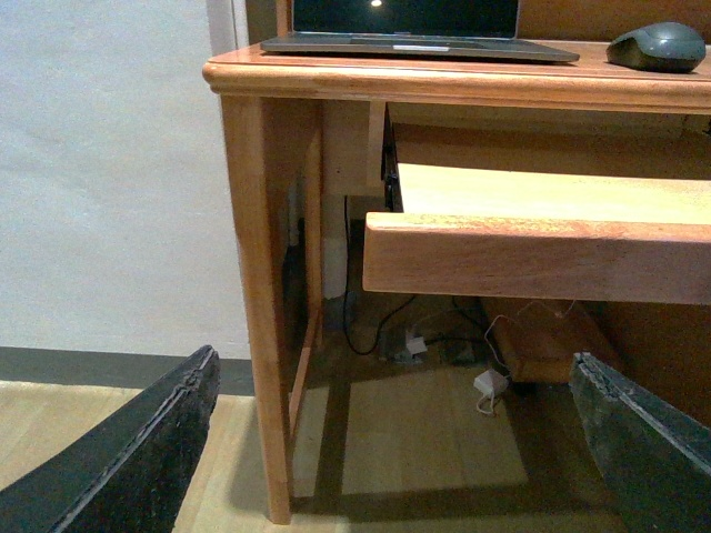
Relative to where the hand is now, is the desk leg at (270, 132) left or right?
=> Left
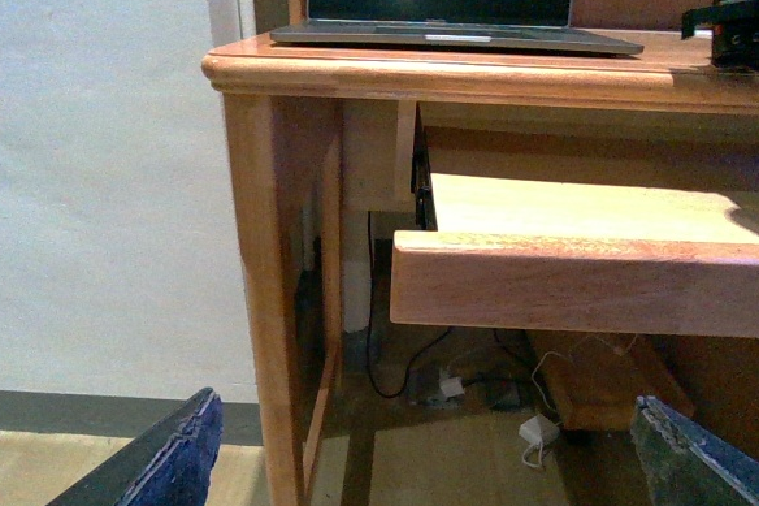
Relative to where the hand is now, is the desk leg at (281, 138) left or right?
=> Left
